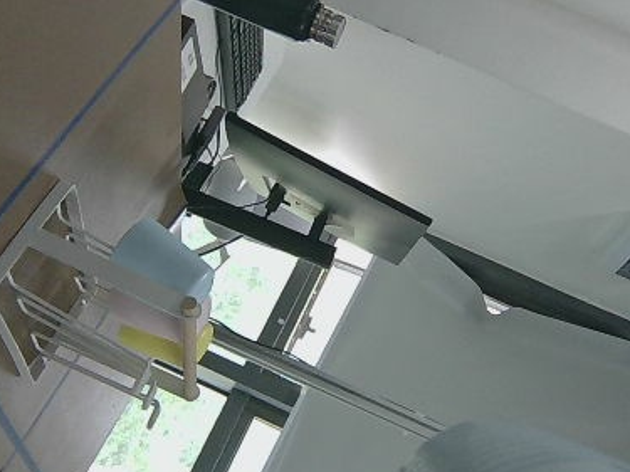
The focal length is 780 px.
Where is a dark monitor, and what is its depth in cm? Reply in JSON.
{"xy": [328, 197], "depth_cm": 115.7}
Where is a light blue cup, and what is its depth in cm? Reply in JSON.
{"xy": [148, 251], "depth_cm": 71.9}
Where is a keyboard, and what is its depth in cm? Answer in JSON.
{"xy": [239, 37], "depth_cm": 137.3}
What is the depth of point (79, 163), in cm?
75.2
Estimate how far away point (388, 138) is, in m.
2.805
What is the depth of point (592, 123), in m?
2.374
